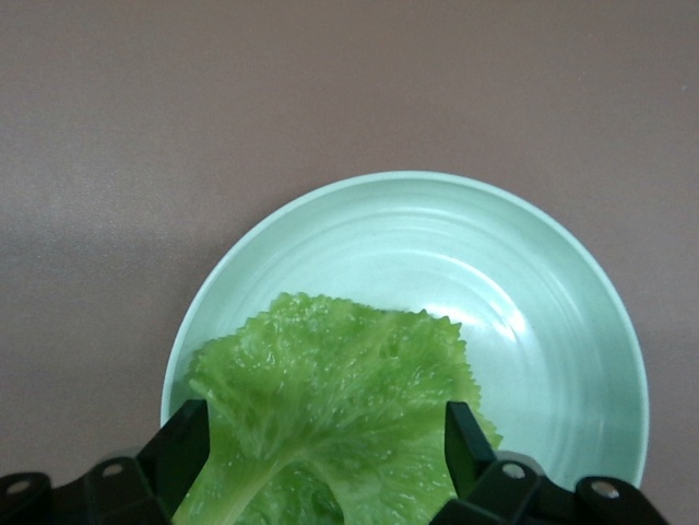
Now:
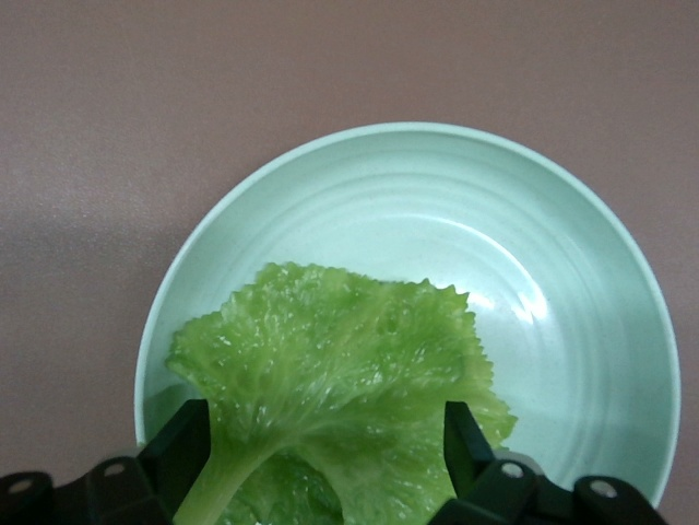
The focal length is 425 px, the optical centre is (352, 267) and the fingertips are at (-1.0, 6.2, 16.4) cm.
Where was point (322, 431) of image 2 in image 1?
[328, 448]
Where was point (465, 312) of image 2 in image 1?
[457, 340]
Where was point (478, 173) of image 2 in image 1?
[471, 215]
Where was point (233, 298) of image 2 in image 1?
[248, 323]
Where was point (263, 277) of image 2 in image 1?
[276, 305]
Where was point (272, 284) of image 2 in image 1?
[284, 312]
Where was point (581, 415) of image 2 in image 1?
[562, 430]
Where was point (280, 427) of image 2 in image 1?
[290, 443]
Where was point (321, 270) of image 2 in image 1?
[329, 301]
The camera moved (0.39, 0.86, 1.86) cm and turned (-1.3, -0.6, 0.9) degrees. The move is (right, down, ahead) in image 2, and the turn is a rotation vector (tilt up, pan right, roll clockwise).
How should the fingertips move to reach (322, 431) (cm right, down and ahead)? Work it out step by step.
Match in image 1: (328, 448)
Lens distortion: small
With the camera's turn undone = (328, 448) rotated by (1.3, 0.6, -0.9) degrees = (335, 437)
Disparity in x = 335 - 322 = 13 px
Pixels from centre = 335 - 352 = -17 px
Depth = (focal length * move right - pixels from centre * move ahead) / disparity = (425 * 0.39 - (-17) * 1.86) / 13 = (165.75 - (-31.62)) / 13 = 197.37 / 13 = 15.2 cm
Right of the camera = (x - centre x) * depth / focal length = (322 - 352) * 15.2 / 425 = -1.1 cm
Down from the camera = (y - centre y) * depth / focal length = (431 - 267) * 15.2 / 425 = 5.9 cm
Offset = (right, down, depth) - fingertips = (-1.1, 5.9, 15.2) - (-1.0, 6.2, 16.4) = (-0.1, -0.3, -1.2) cm
Between the fingers? yes
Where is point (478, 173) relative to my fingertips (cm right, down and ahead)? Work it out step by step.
Match in image 1: (471, 215)
Lens distortion: small
With the camera's turn undone = (471, 215) rotated by (1.3, 0.6, -0.9) degrees = (475, 203)
Disparity in y = 203 - 173 = 30 px
Pixels from centre = 203 - 267 = -64 px
Depth = (focal length * move down - pixels from centre * move ahead) / disparity = (425 * 0.86 - (-64) * 1.86) / 30 = (365.5 - (-119.04)) / 30 = 484.54 / 30 = 16.2 cm
Right of the camera = (x - centre x) * depth / focal length = (478 - 352) * 16.2 / 425 = 4.8 cm
Down from the camera = (y - centre y) * depth / focal length = (173 - 267) * 16.2 / 425 = -3.6 cm
Offset = (right, down, depth) - fingertips = (4.8, -3.6, 16.2) - (-1.0, 6.2, 16.4) = (5.8, -9.8, -0.2) cm
Between the fingers? no
